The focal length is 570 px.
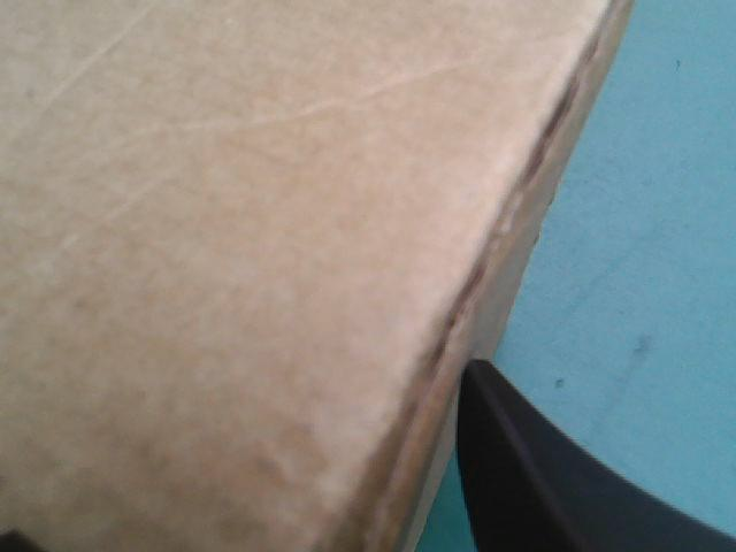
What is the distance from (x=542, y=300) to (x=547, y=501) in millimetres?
190

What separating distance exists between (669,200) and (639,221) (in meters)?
0.017

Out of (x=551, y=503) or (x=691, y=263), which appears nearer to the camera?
(x=551, y=503)

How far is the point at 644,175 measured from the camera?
10.48 inches

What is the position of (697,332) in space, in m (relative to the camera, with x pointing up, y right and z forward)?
(-0.035, 0.137, 0.238)

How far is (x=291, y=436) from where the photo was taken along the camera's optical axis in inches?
2.88

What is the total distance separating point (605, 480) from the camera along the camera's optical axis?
0.251ft

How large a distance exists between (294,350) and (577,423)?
0.620 ft

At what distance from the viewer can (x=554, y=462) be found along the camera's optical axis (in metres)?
0.081

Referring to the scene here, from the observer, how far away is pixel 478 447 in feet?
0.336

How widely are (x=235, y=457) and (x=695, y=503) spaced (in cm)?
21.4

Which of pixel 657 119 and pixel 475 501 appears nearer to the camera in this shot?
pixel 475 501

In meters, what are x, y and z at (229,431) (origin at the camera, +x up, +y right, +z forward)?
(-0.023, -0.018, 0.073)

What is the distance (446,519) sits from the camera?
0.225 m

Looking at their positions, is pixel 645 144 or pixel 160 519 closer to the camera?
pixel 160 519

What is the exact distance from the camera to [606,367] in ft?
0.781

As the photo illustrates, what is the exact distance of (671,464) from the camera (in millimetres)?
222
